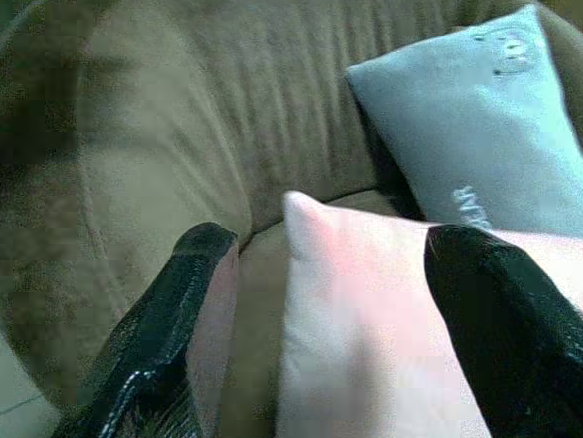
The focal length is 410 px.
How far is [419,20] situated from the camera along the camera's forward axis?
0.593 meters

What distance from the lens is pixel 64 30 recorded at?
15.38 inches

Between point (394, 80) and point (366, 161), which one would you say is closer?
point (394, 80)

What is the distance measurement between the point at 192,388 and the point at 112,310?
11.00 inches

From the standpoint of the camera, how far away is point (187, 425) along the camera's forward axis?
0.066 metres

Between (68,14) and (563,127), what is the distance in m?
0.578

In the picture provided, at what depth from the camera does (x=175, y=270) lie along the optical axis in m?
0.075

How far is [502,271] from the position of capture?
7.1cm

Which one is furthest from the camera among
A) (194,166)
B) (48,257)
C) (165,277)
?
(194,166)

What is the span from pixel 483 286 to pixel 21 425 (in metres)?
1.043

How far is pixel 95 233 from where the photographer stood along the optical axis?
0.319 metres

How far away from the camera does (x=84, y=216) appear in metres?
0.319

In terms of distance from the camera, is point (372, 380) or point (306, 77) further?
point (306, 77)

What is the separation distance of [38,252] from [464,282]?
1.021ft

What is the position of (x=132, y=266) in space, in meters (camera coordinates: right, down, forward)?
(-0.129, 0.038, 0.332)

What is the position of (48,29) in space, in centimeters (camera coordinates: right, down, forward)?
(-23.4, -18.2, 38.8)

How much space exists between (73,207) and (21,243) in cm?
4.2

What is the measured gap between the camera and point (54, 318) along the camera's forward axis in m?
0.297

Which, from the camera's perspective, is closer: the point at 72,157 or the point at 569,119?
the point at 72,157

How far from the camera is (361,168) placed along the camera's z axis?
66.3 cm

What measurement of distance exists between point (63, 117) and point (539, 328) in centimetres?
38.0

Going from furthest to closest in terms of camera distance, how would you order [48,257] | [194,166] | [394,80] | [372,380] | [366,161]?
[366,161] > [394,80] > [194,166] > [48,257] > [372,380]

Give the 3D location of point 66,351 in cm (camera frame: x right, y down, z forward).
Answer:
(-16.3, 9.6, 29.9)
